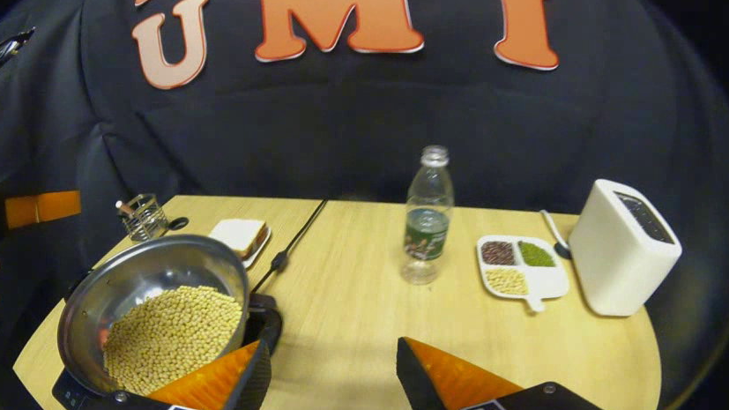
The estimated depth of the surface at <510, 234> from the camera is 18.6 inches.
The estimated depth of the surface at <477, 266> from the camera is 15.9 inches.
The estimated depth of the surface at <196, 54> from the camera is 18.2 inches.
The estimated depth of the surface at <315, 299> from the camera is 14.0 inches.
The estimated depth of the surface at <145, 99> from the camera is 20.6 inches.
The estimated depth of the surface at <472, 145> from the camera is 22.5 inches.
The camera is separated from the surface at <450, 97> by 20.2 inches.
The segment joining the surface at <315, 299> and the surface at <145, 99> has a length of 27.6 inches.
